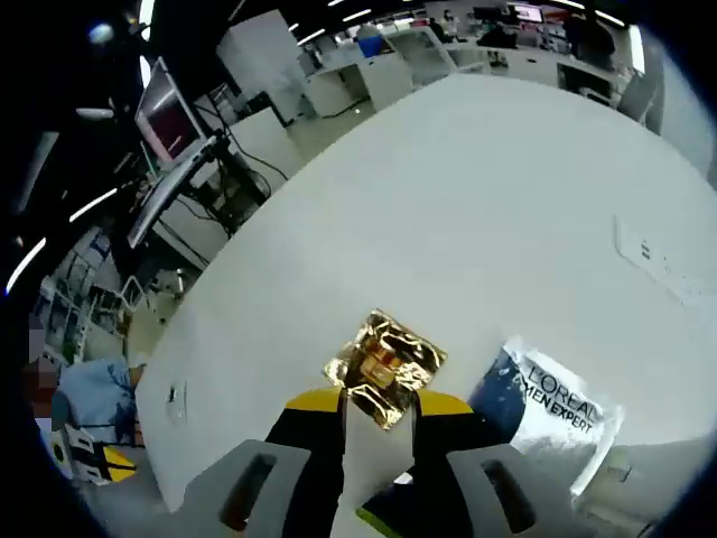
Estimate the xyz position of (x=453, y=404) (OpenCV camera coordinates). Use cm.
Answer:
(3.4, 5.4, 8.9)

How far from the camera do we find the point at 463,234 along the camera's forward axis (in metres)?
0.192

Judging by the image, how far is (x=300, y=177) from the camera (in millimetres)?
348

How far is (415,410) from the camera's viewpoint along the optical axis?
0.092 meters

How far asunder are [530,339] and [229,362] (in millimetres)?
265

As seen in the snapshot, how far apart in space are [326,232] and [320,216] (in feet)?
0.104

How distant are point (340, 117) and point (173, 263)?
2.701 metres

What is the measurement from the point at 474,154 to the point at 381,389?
0.919ft

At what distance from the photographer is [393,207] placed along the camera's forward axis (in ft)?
0.774

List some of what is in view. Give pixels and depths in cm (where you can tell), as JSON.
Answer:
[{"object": "gold foil sachet", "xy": [384, 354], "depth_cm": 14.8}, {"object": "white table", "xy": [482, 202], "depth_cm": 20.5}, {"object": "socket panel", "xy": [648, 253]}]

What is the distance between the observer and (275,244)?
270 millimetres

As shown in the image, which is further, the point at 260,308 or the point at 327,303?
the point at 260,308

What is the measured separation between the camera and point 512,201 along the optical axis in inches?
7.66

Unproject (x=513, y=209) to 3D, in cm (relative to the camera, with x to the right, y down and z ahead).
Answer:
(13.2, -6.8, 19.0)

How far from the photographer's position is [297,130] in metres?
2.941

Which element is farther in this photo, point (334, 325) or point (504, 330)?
point (334, 325)

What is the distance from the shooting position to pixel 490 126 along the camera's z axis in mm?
277

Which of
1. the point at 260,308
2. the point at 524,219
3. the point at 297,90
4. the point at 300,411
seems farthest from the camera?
the point at 297,90
